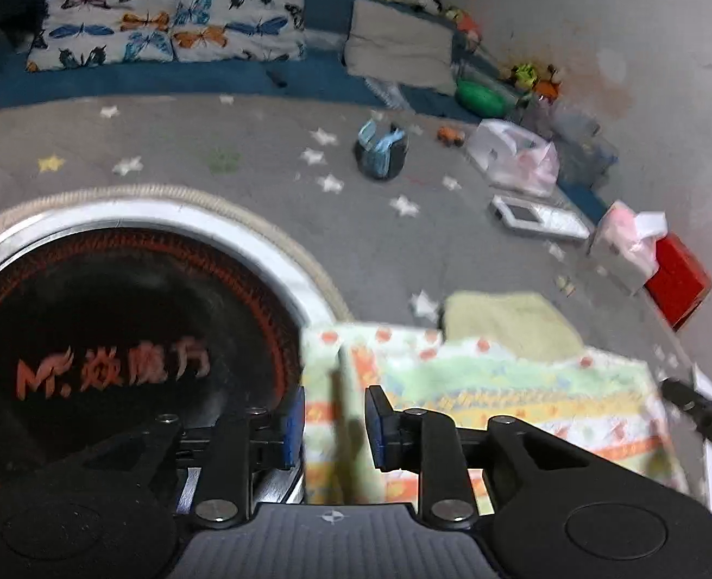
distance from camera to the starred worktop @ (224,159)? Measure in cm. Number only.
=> 33.2
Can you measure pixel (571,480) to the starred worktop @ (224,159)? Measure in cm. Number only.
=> 34.6
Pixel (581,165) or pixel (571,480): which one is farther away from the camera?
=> pixel (581,165)
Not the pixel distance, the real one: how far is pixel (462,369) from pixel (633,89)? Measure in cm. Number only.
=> 188.2
